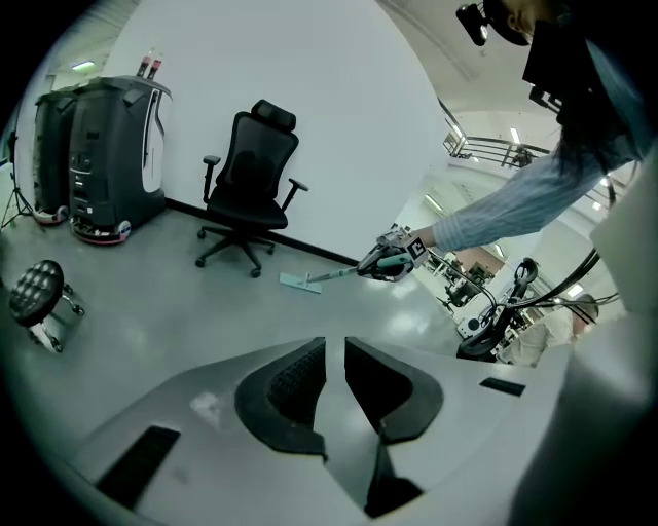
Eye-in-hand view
the depth at the black office chair at x=251, y=174? A rough figure will do.
Answer: ~1.0m
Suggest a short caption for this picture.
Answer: Person holding out a teal tool near an office chair
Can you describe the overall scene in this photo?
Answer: A wide, round fisheye view shows an indoor space with a grey floor and a white wall, where an office chair, a round stool and large dark machines stand. On the right, a person in a light blue striped sleeve and headgear reaches in with a hand-held device gripping a teal tool. Black gripper jaws are in the foreground at the bottom.
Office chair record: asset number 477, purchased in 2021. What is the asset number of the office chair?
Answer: The office chair's asset number is 477.
